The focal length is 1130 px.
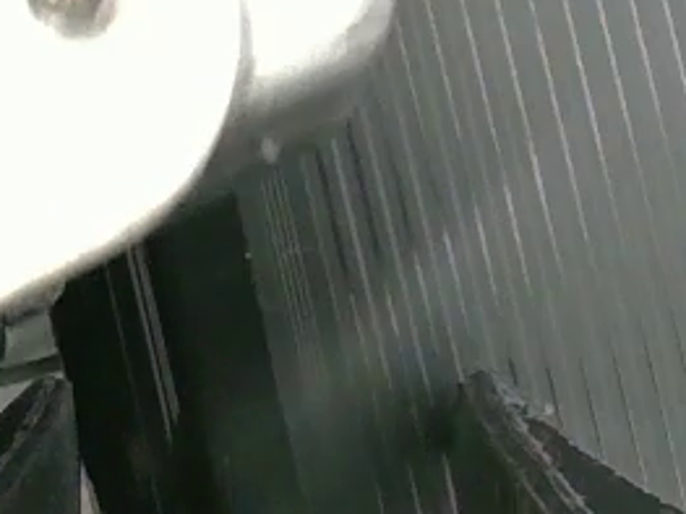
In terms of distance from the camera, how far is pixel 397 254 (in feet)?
0.479

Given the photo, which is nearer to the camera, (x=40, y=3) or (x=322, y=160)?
(x=40, y=3)

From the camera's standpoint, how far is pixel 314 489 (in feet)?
0.463

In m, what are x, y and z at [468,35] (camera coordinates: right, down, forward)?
(0.016, -0.029, 0.150)

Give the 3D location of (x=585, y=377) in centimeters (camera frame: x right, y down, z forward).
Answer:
(3.2, 1.6, 15.0)

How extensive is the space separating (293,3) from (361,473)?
8.2 cm

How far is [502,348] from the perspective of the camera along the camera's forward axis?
0.148 m

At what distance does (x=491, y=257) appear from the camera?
14.9 centimetres

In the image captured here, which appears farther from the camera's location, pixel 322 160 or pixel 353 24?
pixel 322 160

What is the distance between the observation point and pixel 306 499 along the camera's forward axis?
141mm

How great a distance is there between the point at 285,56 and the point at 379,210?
7.3 cm

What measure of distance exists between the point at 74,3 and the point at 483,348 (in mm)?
91

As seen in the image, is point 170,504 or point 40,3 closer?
point 40,3

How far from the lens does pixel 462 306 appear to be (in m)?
0.147

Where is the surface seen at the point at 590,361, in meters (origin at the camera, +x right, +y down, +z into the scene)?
(0.033, 0.014, 0.151)

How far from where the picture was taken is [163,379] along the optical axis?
14.2cm

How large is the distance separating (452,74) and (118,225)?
87 mm

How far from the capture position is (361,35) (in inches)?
2.99

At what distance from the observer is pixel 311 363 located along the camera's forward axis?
0.143 meters

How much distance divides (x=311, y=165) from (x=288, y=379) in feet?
0.090

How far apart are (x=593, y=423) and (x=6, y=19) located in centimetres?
10.5
